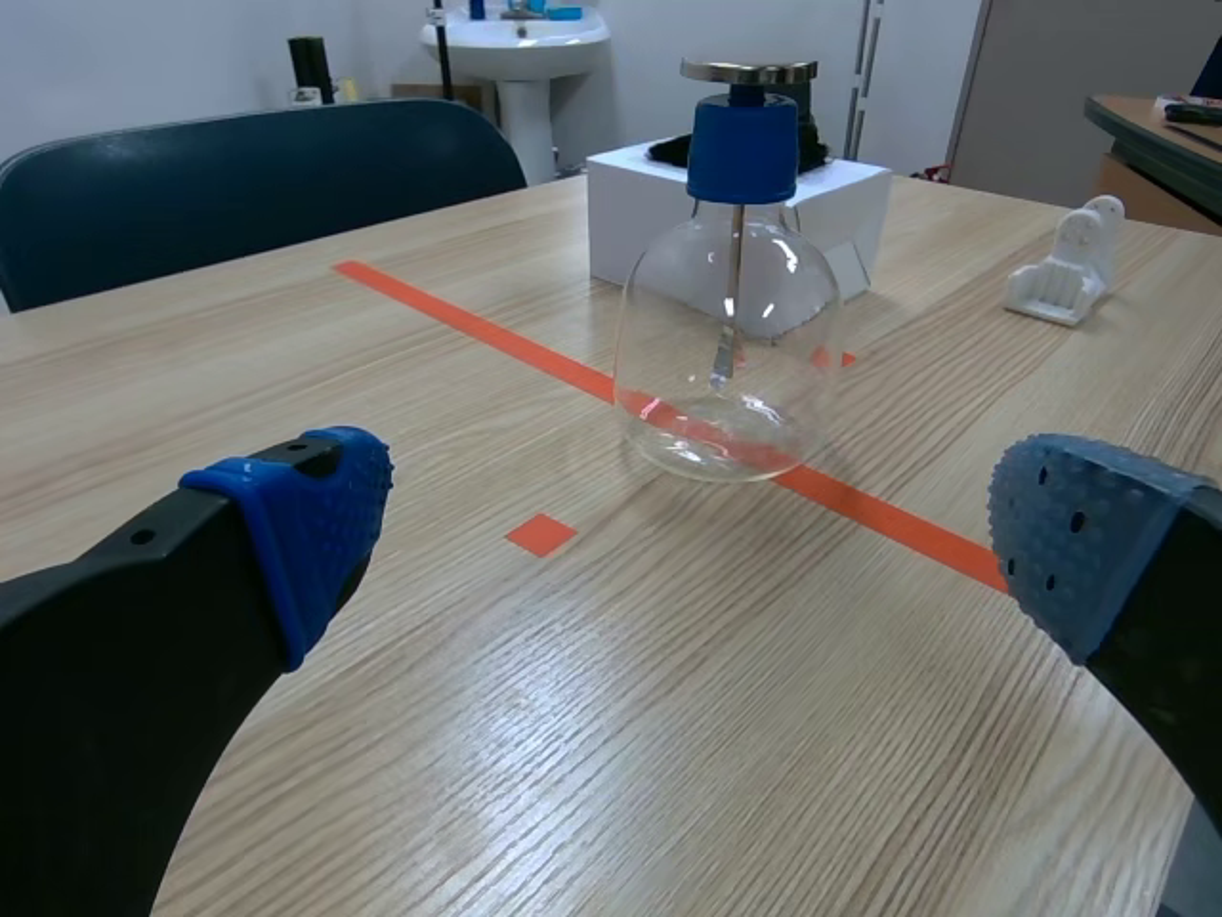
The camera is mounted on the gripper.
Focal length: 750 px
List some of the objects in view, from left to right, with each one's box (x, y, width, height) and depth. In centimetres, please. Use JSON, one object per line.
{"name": "dark blue chair", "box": [0, 99, 525, 212], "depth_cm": 50.0}
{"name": "white sink", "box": [420, 6, 189, 177], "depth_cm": 212.7}
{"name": "white box", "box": [588, 143, 304, 157], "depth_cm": 42.7}
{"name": "clear glass flask", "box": [615, 201, 227, 280], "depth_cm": 26.8}
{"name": "white plastic bracket", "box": [1006, 197, 119, 130], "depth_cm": 45.2}

